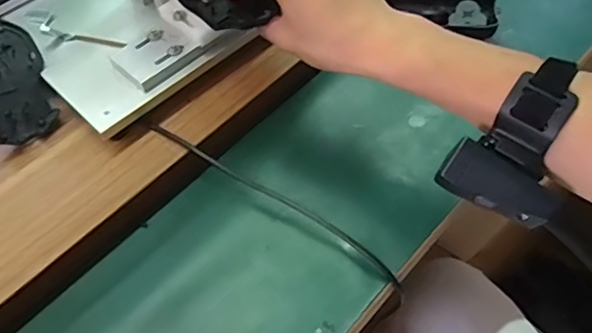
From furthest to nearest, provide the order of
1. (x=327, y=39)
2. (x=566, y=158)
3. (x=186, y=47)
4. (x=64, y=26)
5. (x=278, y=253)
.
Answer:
(x=64, y=26)
(x=186, y=47)
(x=278, y=253)
(x=327, y=39)
(x=566, y=158)

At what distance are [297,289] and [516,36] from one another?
1.183ft

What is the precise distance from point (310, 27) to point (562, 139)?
0.175 m

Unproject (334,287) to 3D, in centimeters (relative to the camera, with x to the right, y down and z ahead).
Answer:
(2.7, 8.5, 40.5)

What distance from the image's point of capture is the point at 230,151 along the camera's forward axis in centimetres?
47.1

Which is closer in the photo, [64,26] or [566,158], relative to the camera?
[566,158]

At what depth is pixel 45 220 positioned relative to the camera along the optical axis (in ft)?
1.398

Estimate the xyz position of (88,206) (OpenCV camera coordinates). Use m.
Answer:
(-0.157, 0.030, 0.430)

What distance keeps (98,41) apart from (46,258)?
19.9 centimetres

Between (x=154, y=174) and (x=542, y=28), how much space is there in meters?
0.422

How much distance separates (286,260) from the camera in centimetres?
41.7

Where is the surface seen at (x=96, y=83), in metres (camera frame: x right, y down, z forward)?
(-0.167, -0.070, 0.468)

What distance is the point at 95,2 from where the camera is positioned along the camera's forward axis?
1.776 ft

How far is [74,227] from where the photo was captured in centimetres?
42.2

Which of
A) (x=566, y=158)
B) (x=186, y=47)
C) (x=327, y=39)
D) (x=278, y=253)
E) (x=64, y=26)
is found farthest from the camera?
(x=64, y=26)

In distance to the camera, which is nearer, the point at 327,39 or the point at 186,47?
the point at 327,39

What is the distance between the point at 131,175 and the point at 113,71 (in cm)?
9.6

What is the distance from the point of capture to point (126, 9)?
1.737 feet

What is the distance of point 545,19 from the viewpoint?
57.8 centimetres

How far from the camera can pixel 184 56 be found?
465 millimetres

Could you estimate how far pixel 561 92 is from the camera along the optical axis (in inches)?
12.78

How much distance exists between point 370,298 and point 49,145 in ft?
0.945

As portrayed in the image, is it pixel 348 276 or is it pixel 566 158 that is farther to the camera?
pixel 348 276
